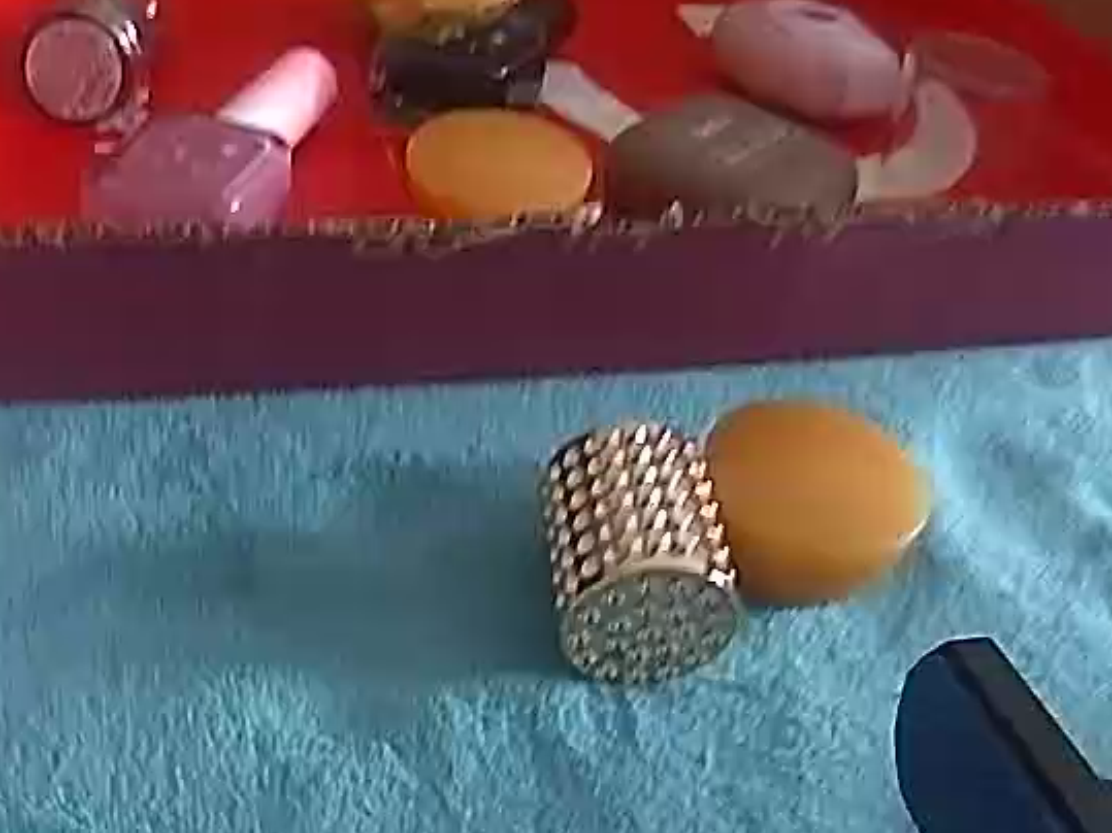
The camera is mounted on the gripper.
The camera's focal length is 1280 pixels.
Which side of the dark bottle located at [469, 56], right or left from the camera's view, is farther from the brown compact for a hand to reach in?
left
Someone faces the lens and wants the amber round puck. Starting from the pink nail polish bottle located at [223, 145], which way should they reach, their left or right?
left
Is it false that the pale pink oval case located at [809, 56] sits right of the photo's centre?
no
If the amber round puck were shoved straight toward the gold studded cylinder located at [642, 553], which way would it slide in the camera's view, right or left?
left
